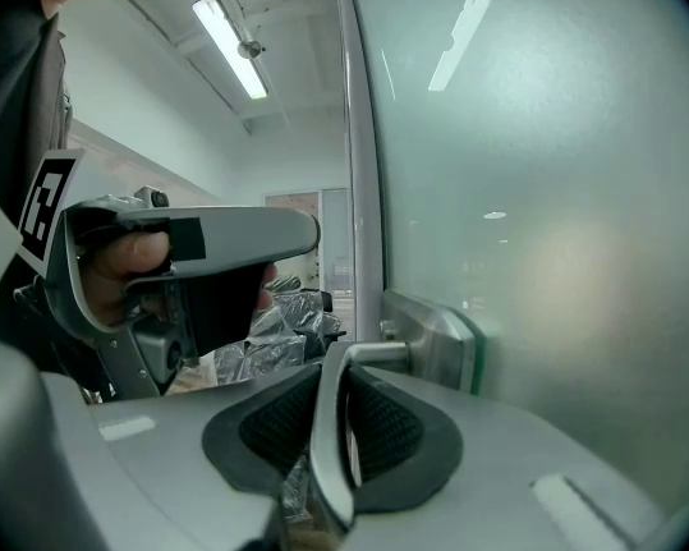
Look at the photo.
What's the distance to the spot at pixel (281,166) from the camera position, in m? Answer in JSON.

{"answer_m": 3.42}

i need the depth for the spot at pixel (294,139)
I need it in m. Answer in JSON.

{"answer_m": 3.34}

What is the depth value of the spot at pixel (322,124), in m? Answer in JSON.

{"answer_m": 3.30}

